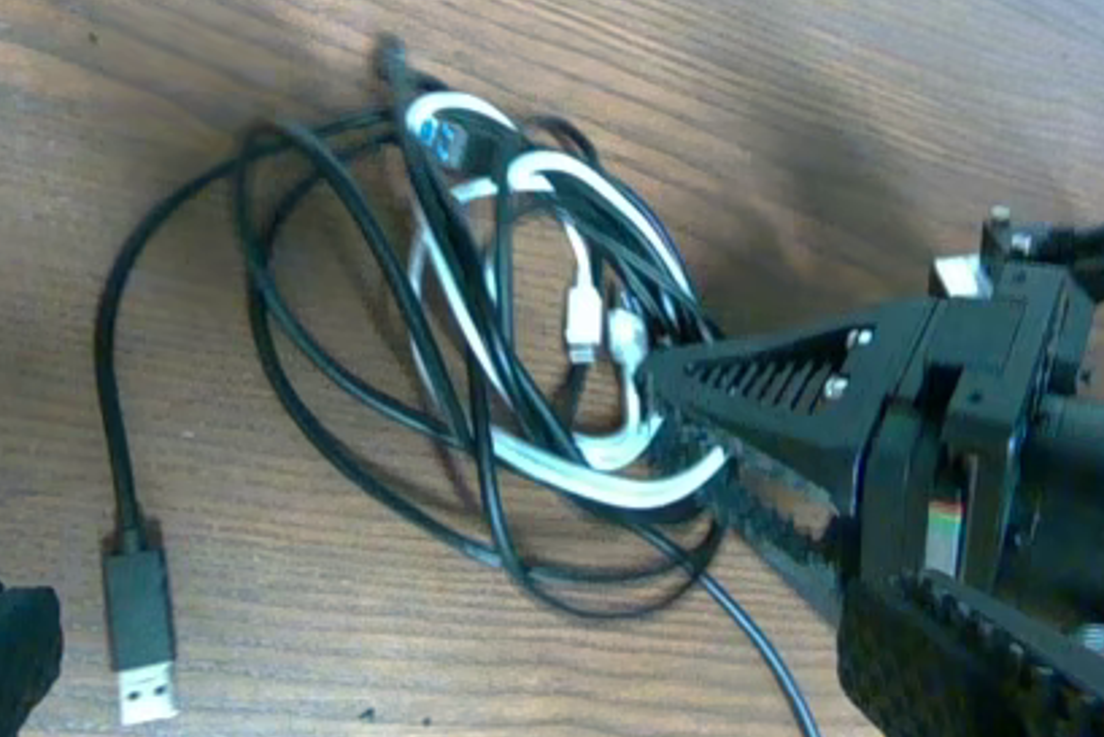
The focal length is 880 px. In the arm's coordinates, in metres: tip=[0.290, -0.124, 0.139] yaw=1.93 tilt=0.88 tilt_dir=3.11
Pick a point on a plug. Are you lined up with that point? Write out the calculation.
Plug: pixel (133, 570)
Spot straight below the gripper: (200, 624)
Error right in the image ≈ -0.018 m
Error up in the image ≈ 0.012 m
Image right, in the arm's axes = (cos(yaw), sin(yaw)) = (cos(1.93), sin(1.93)) = (-0.352, 0.936)
Image up, in the arm's axes = (-sin(yaw), cos(yaw)) = (-0.936, -0.352)
Move = error right * image right + error up * image up = -0.018 * (-0.352, 0.936) + 0.012 * (-0.936, -0.352) = (-0.005, -0.021) m
Target = tip + move = (0.290, -0.124) + (-0.005, -0.021) = (0.285, -0.145) m
Distance to move = sqrt((-0.005)^2 + (-0.021)^2) = 0.022 m
Lined up (within 0.02 m)? 0.022 >= 0.02, so no
